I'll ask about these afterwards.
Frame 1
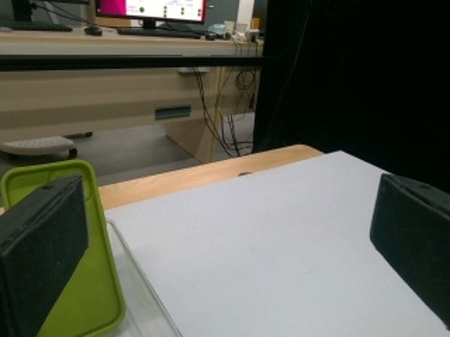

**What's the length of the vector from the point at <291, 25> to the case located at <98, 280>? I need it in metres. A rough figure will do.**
1.4 m

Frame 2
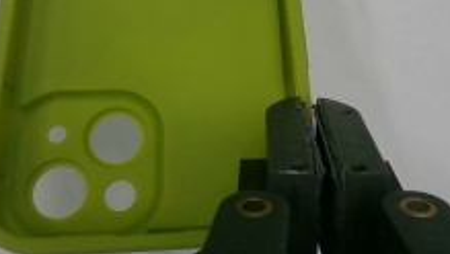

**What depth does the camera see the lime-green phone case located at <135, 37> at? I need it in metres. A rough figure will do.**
0.1 m

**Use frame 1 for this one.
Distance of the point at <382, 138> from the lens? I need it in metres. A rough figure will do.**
1.4 m

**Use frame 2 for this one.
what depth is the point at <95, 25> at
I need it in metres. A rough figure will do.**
0.1 m

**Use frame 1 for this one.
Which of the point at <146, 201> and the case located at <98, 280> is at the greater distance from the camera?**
the point at <146, 201>

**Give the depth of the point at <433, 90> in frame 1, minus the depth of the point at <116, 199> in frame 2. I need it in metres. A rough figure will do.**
1.1 m

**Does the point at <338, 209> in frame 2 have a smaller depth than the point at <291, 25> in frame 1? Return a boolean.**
true

